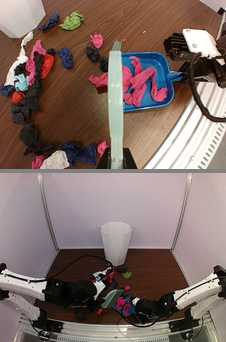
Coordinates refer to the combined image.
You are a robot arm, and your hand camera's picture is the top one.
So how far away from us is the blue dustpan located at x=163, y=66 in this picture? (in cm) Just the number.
26.2
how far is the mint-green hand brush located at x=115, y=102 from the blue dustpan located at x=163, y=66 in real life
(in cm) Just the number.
21.6
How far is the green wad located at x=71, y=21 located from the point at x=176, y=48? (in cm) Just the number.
28.9
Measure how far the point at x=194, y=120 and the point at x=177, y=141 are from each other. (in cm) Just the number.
5.9
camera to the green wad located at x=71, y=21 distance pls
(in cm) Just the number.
31.7
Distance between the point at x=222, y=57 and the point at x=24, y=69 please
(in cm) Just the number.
40.8
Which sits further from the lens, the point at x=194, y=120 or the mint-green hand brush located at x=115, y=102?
point at x=194, y=120
